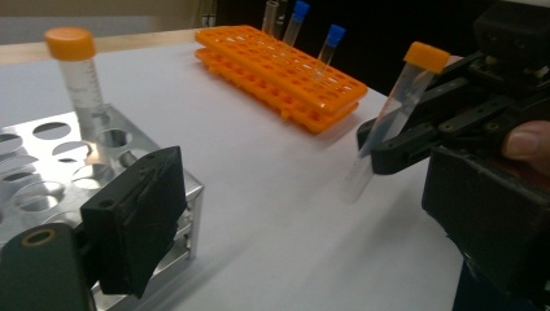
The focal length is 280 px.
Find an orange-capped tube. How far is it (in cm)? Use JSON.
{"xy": [69, 40], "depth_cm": 14.0}
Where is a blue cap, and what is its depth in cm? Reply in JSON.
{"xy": [336, 31], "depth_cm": 30.5}
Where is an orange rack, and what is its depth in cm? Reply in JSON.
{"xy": [262, 65], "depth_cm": 37.2}
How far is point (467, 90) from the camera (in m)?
0.197
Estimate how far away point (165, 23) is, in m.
1.644
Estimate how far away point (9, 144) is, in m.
0.148
